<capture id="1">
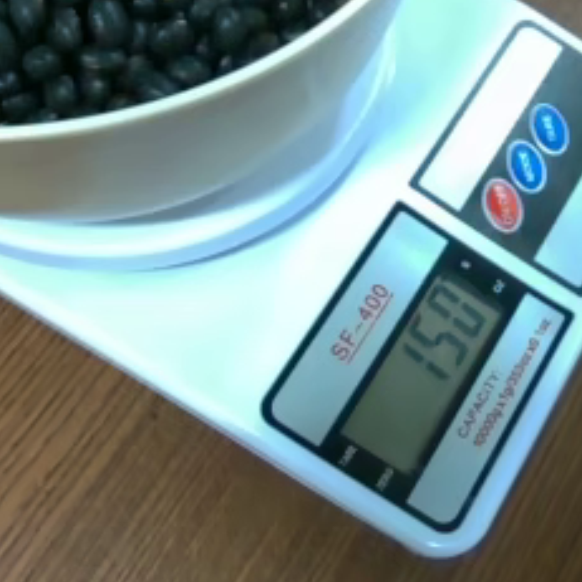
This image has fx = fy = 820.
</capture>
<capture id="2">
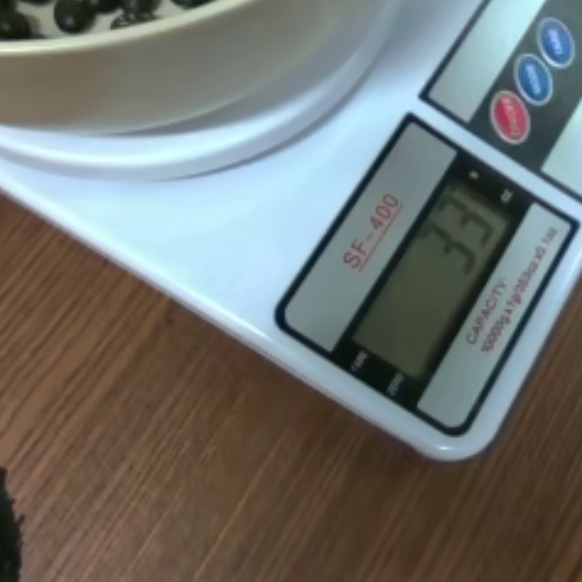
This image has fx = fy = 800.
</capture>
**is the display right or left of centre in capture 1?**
right

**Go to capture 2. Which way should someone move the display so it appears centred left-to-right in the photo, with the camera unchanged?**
left

